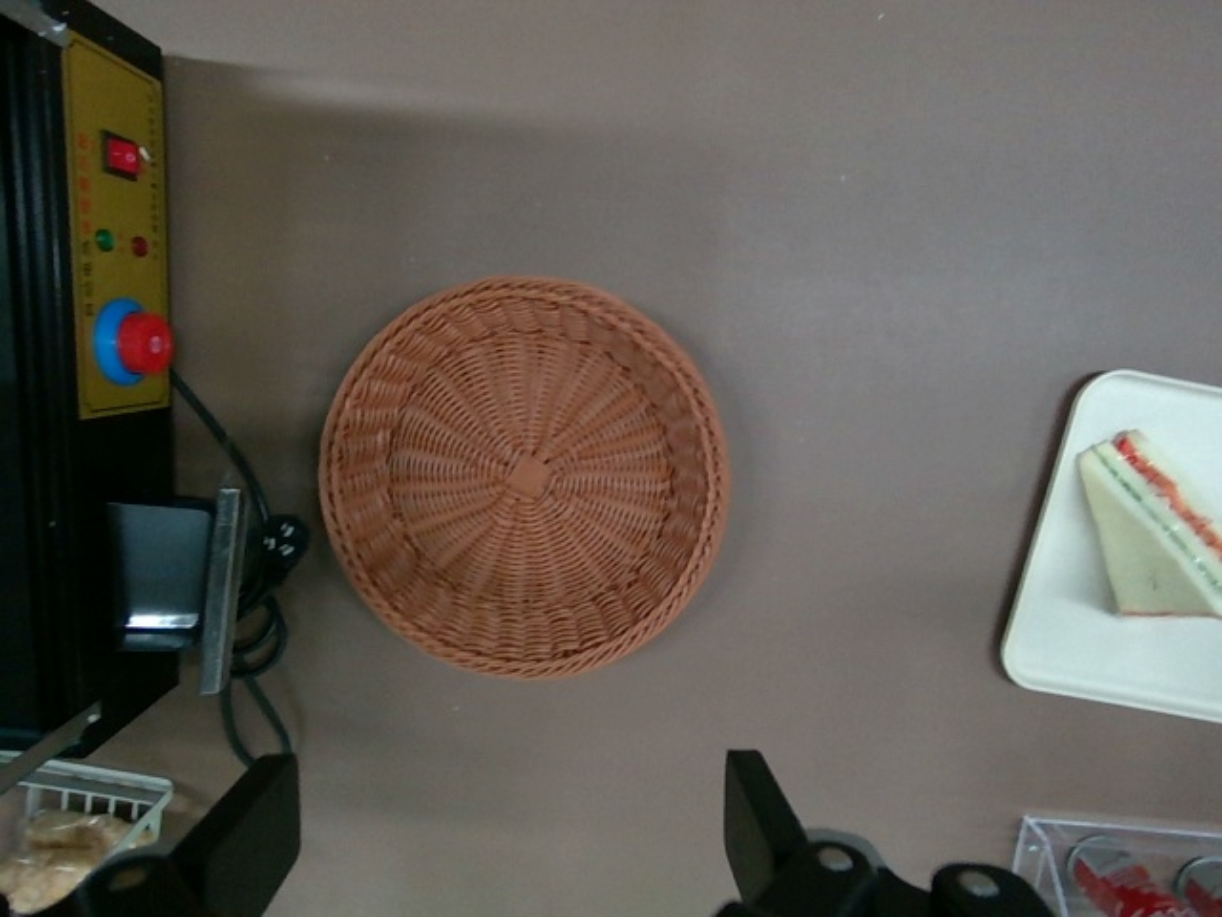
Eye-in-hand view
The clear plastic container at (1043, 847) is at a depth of 62.6 cm.
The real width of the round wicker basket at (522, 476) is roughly 28.6 cm.
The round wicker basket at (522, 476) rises 5.6 cm from the table.
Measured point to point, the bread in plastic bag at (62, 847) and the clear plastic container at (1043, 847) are 80.0 cm apart.
